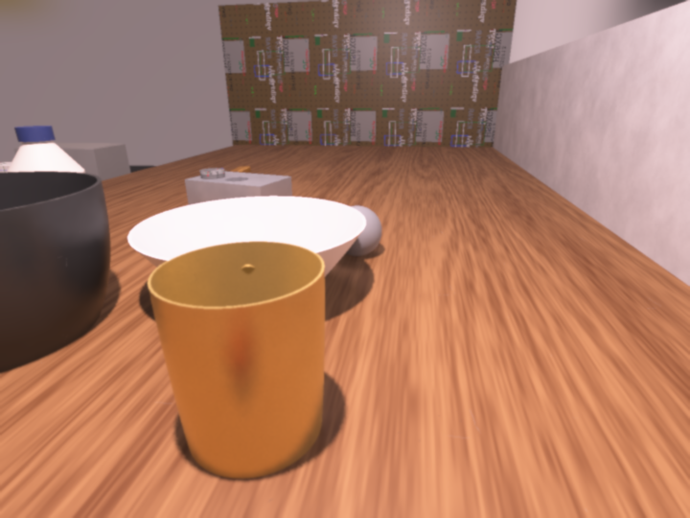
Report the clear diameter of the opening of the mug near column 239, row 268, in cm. 7.9
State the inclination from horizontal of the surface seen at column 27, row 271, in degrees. 84
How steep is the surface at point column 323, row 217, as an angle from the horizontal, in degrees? 54
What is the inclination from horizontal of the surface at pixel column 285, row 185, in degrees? 90
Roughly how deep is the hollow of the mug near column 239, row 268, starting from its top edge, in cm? 9.1
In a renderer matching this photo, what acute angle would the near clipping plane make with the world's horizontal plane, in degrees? 69
